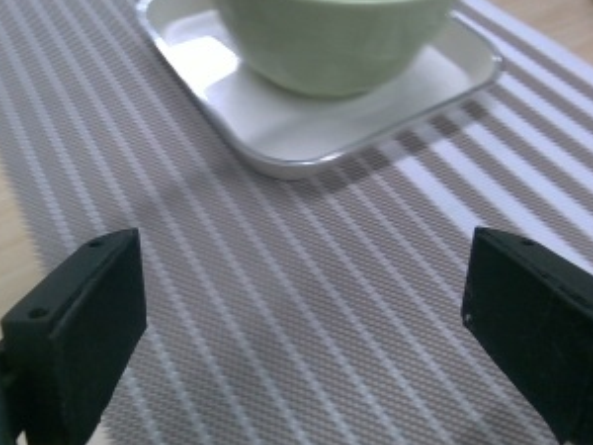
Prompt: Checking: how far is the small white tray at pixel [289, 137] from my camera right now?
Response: roughly 204 mm

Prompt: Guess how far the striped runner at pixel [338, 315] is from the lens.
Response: roughly 158 mm

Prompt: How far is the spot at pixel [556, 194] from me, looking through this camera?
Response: roughly 201 mm

